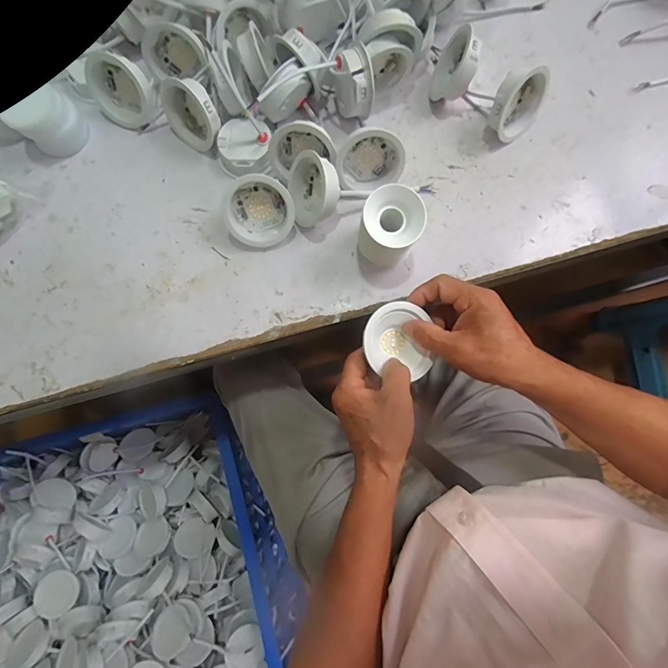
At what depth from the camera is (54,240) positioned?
0.430 meters

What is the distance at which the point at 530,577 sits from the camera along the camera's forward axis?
0.847 feet

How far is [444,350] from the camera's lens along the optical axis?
0.330 m

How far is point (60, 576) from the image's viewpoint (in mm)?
692

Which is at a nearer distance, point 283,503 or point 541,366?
point 541,366

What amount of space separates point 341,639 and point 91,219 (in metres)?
0.477

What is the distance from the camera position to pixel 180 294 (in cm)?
41.3

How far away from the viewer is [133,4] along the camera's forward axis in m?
0.469

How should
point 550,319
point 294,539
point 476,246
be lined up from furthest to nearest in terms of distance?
point 550,319
point 294,539
point 476,246

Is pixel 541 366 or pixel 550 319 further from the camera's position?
pixel 550 319

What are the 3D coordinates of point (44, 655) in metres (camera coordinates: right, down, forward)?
(-0.493, 0.548, 0.652)

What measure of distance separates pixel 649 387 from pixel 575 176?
0.784m

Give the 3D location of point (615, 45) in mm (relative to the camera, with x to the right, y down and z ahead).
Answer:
(340, -349, 463)

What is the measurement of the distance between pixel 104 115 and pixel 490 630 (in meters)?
0.619

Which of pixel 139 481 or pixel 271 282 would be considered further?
pixel 139 481

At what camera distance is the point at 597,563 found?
255 mm

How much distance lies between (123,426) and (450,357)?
711mm

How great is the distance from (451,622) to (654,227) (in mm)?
437

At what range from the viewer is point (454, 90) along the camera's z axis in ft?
1.393

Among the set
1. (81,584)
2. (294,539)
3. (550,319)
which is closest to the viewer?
(294,539)

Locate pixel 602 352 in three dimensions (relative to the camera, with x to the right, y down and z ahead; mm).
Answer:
(771, 54, 1100)

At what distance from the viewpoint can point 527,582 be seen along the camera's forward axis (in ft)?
0.843

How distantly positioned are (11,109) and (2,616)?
810 millimetres
